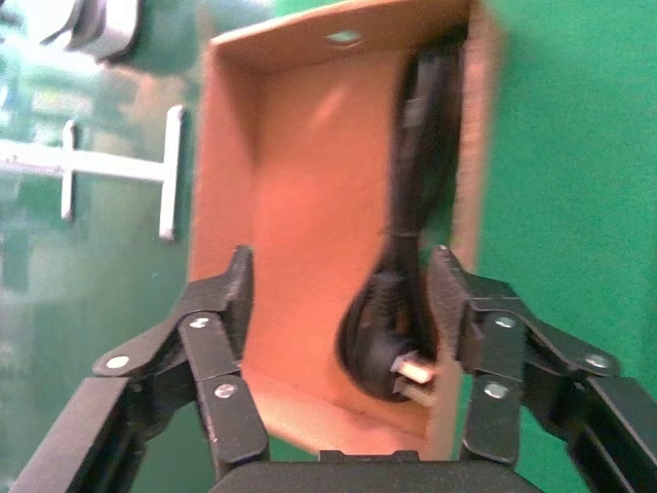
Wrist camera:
**Question:** Determine whether the point at x=127, y=137 or the point at x=545, y=133 is closer to the camera.
**Answer:** the point at x=545, y=133

**Question:** Q: distance between the point at x=343, y=298 and the point at x=624, y=26?
**Answer:** about 19.9 cm

**Question:** What's the range from the camera to the point at x=226, y=374?
**Answer:** about 9.0 cm

**Question:** Would the point at x=186, y=99 be farther from the viewpoint than the point at x=343, y=298? Return a boolean.
**Answer:** true

